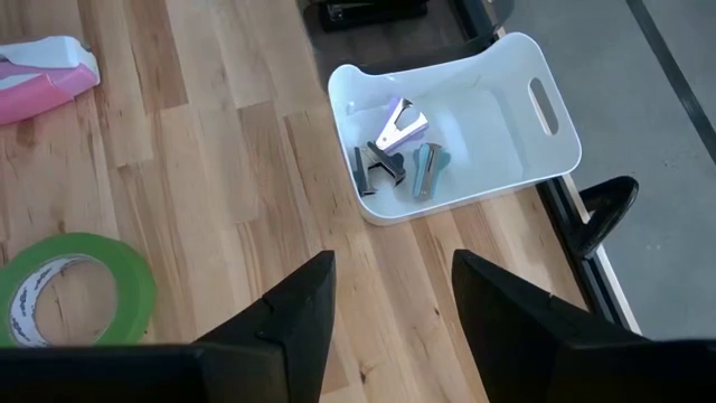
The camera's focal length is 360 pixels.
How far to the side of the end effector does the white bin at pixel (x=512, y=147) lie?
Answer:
Right: 146 mm
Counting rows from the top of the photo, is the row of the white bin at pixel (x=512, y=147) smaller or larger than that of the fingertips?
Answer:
Smaller
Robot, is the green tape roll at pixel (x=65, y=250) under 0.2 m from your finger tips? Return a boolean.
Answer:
False
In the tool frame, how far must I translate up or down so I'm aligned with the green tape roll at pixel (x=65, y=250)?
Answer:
Down: 91 mm
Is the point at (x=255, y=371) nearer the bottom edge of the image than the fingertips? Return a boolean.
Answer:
True
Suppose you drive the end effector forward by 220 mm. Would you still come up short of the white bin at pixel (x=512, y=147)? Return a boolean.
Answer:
True
